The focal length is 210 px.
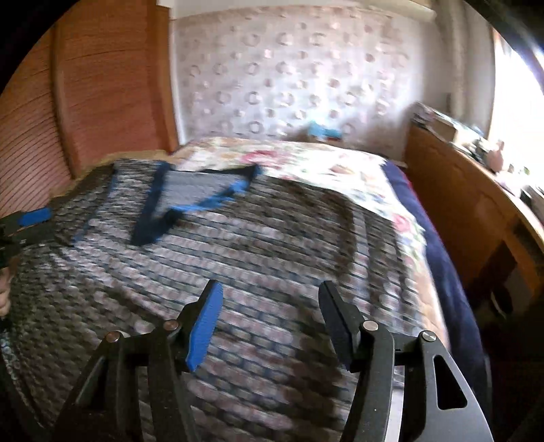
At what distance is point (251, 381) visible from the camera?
0.415 ft

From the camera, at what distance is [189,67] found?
1.522 metres

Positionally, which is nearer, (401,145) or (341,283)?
(341,283)

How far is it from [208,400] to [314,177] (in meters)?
0.918

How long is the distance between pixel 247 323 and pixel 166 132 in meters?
1.416

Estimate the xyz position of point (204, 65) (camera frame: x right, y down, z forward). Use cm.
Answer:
(-64.8, -163.1, 149.9)

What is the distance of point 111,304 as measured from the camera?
161 millimetres

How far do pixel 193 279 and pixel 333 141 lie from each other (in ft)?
5.703

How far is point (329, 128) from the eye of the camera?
68.65 inches

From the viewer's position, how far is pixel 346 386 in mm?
115

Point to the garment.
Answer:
(238, 258)

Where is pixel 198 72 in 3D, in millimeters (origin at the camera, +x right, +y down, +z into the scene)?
(-720, -1588, 1553)

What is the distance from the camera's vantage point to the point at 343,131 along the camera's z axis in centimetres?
172.6

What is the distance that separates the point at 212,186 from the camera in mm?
337

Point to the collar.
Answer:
(190,204)

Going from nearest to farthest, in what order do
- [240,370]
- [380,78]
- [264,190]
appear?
[240,370], [264,190], [380,78]

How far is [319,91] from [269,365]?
2.010m

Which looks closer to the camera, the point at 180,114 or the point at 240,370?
the point at 240,370

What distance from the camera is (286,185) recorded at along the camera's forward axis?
326 millimetres
